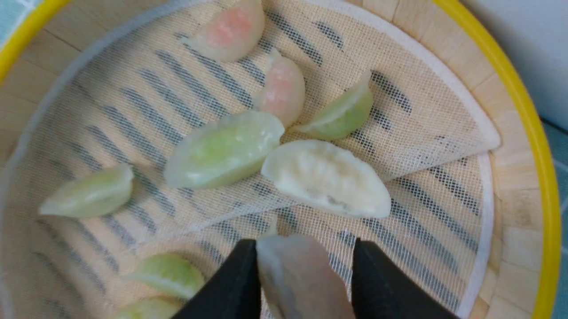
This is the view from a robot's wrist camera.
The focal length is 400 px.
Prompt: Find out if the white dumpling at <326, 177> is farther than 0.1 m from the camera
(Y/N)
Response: Y.

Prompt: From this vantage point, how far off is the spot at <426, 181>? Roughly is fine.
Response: I'd estimate 0.20 m.

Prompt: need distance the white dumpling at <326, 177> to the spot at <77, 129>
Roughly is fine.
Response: It's about 0.13 m.

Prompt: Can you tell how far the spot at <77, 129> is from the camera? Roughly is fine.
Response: Somewhere near 0.21 m.

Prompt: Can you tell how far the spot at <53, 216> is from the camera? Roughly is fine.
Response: Maybe 0.21 m.

